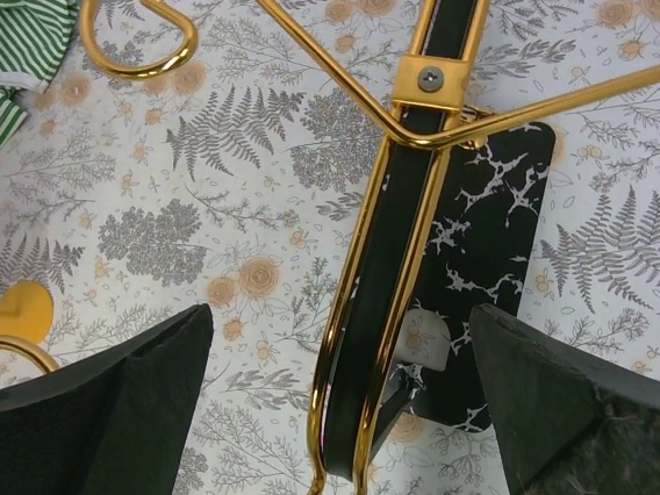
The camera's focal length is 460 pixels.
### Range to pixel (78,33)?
55.0 cm

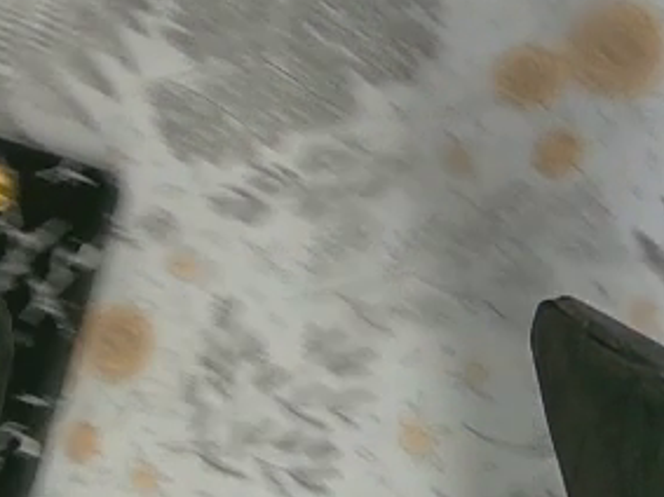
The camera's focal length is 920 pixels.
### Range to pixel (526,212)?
42.9 cm

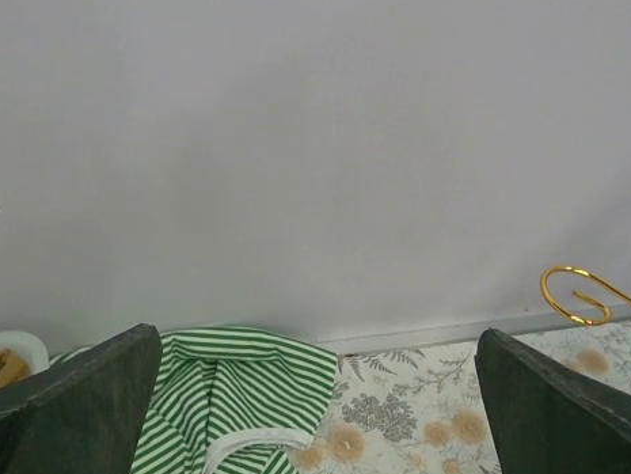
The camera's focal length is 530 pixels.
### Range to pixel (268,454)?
51.1 cm

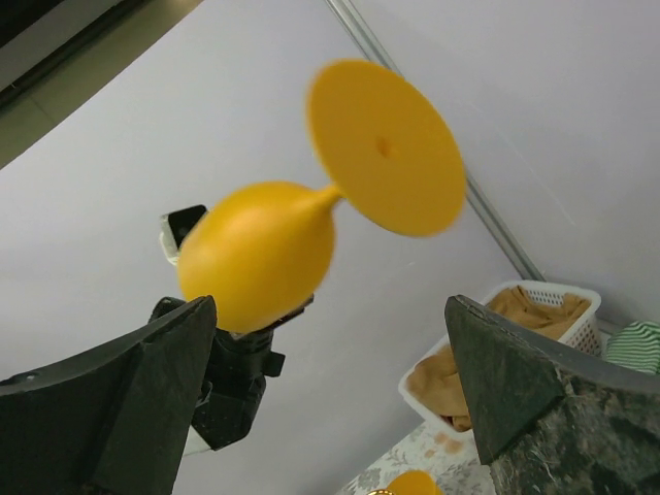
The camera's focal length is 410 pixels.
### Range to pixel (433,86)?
70.2 cm

